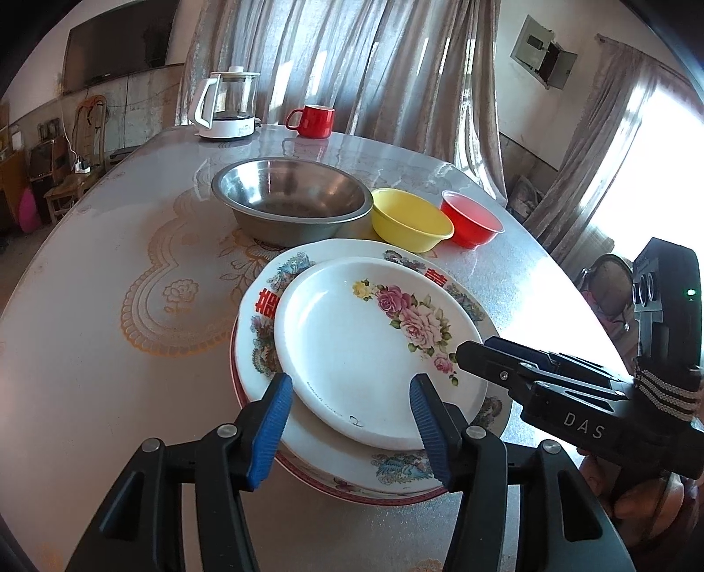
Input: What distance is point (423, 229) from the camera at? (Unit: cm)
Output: 35.5 cm
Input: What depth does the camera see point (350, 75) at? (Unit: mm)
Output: 1245 mm
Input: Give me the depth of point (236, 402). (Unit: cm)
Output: 15.4 cm
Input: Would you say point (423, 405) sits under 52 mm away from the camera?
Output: no
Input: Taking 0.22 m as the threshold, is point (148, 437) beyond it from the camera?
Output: no
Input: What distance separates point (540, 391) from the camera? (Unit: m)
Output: 0.088 m
